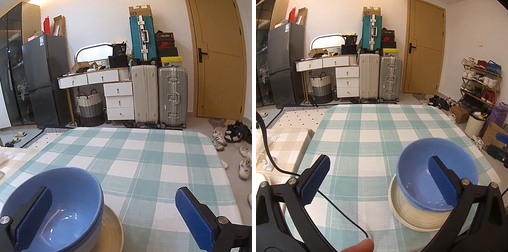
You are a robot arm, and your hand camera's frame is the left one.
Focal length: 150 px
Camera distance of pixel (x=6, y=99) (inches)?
about 92.4 in
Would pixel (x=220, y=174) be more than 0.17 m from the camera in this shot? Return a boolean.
true
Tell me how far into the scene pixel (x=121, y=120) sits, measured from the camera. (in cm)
about 218.1 cm
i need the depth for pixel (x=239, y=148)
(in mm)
about 1256 mm
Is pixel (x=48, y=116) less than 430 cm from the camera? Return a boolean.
true
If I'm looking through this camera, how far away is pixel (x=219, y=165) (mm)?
about 423 mm
